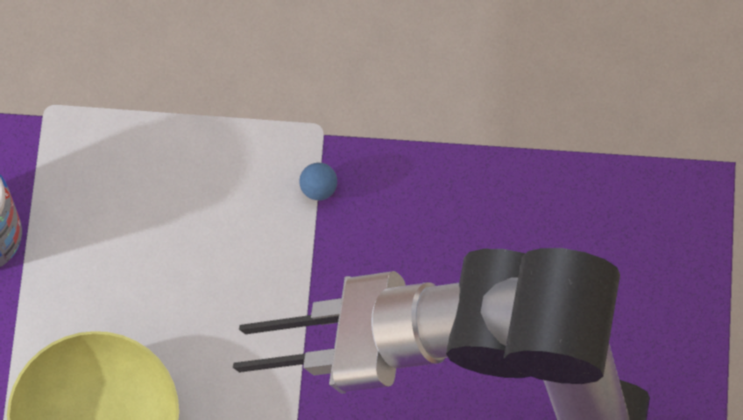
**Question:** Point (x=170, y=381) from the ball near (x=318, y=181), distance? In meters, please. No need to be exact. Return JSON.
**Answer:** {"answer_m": 0.3}

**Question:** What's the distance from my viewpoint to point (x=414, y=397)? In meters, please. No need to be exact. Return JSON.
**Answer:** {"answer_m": 2.9}

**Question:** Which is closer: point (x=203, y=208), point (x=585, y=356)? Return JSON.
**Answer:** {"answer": "point (x=585, y=356)"}

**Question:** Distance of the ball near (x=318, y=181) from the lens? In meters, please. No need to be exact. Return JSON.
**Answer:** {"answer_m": 2.9}

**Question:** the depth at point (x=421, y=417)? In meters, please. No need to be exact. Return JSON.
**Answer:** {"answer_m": 2.9}

